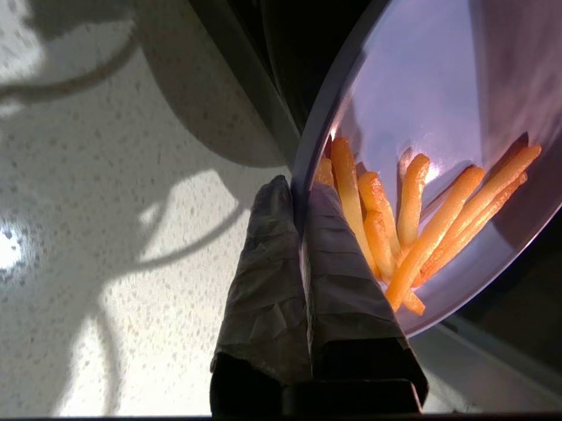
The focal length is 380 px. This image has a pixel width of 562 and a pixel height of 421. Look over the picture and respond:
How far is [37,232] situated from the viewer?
0.552ft

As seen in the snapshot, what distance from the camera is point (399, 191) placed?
17.3 cm

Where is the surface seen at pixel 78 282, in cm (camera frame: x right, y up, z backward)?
(-10.4, -3.7, -18.9)

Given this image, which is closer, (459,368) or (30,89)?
(30,89)

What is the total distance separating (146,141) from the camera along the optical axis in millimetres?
187

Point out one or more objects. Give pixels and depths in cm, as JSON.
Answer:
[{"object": "fries", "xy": [410, 222], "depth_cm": 17.1}]

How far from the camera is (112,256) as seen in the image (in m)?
0.20

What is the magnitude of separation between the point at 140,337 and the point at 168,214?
0.08m

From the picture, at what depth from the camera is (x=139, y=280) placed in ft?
0.69

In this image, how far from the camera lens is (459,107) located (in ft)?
0.56

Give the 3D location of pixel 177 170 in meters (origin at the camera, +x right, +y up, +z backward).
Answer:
(-0.056, 0.022, -0.203)

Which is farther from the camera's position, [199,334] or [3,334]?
[199,334]

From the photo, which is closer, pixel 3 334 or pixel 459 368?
pixel 3 334

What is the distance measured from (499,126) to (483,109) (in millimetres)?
19

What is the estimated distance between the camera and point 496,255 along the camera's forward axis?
0.23m

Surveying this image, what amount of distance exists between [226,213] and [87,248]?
0.08 m

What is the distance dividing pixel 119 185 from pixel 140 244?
3.6 centimetres

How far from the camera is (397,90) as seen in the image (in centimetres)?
14.4
